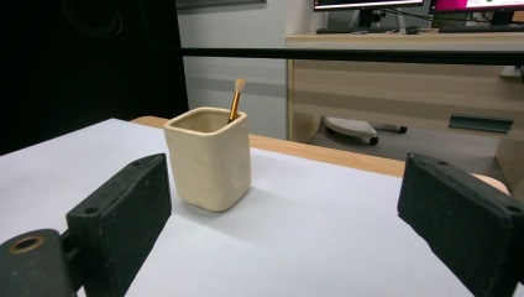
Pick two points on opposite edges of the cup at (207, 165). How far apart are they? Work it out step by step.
Physical span ≈ 13.4 cm
Edge pixels: (204, 107), (211, 211)
Span in pixels = √((211 - 204)² + (211 - 107)²) = 104 px
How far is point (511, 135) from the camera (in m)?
1.132
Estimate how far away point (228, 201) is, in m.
0.323
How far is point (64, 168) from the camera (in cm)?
45.0
